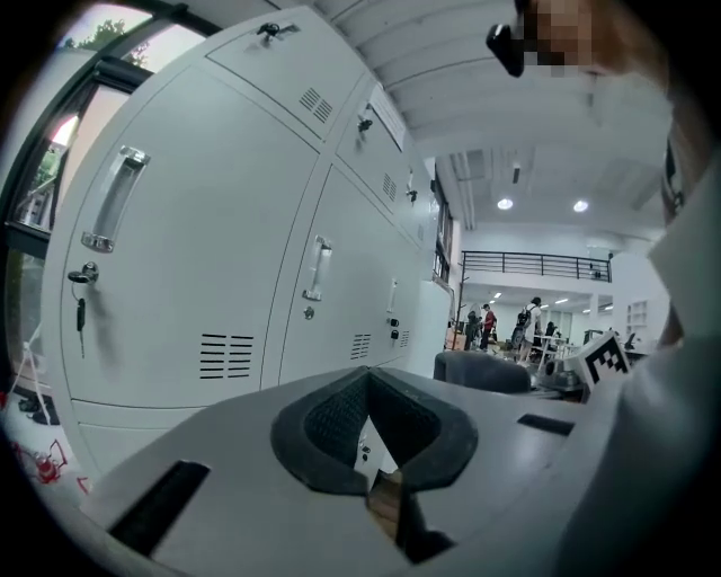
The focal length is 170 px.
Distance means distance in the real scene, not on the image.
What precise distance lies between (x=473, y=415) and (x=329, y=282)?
28.5cm

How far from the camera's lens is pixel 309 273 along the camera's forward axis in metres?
0.272

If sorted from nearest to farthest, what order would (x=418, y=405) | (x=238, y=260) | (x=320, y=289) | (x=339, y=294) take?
(x=418, y=405) → (x=238, y=260) → (x=320, y=289) → (x=339, y=294)

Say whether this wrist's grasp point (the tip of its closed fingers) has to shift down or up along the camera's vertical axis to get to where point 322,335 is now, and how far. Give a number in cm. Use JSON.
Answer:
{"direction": "down", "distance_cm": 3.7}

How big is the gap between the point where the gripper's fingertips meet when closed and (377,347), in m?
0.381

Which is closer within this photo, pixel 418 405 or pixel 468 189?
pixel 418 405

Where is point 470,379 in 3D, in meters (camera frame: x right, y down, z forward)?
(0.124, 0.107, 0.164)

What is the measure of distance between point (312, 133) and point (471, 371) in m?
0.435

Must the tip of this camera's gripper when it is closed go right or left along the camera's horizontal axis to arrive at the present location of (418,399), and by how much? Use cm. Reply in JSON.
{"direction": "right", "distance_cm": 1.8}

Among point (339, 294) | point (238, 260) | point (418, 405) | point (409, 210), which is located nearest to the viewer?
point (418, 405)

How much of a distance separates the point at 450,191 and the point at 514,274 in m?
3.515

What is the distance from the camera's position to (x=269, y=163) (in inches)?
7.57

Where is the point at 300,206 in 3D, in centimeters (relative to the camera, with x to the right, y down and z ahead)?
(-9.8, -12.6, 24.4)

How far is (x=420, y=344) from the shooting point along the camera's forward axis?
766mm

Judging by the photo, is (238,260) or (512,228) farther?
(512,228)

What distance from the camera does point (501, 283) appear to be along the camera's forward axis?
15.764ft

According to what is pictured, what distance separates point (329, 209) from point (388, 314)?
33.7 centimetres

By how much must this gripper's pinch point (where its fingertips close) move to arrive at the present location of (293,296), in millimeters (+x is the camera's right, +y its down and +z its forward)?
(-115, -38, 142)

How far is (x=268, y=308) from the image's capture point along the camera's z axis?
221mm

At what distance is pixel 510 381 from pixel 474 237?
6.980 metres

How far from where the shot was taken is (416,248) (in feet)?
2.112

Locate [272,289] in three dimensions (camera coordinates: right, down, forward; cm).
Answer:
(-12.8, 0.3, 22.4)

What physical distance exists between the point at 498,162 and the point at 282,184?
551.2cm

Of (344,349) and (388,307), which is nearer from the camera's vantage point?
(344,349)

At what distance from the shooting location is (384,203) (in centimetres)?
43.7

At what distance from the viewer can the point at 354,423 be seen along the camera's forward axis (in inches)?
3.31

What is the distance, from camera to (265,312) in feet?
0.713
